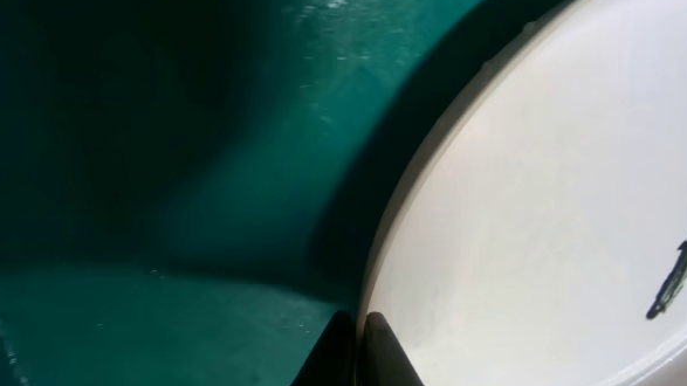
Depth estimate for the tray near column 543, row 195, please.
1: 0.416 metres 2: 0.202 metres 3: 0.855 metres 4: 0.098 metres
4
Which is nearest the camera out of the point at column 563, row 310 and the point at column 350, row 213?
1: the point at column 350, row 213 2: the point at column 563, row 310
1
camera distance: the point at column 629, row 363 less than the point at column 215, row 32?
1: No 2: Yes
1
Depth reading at the point at column 442, row 259?
1: 0.097 metres 2: 0.051 metres
1
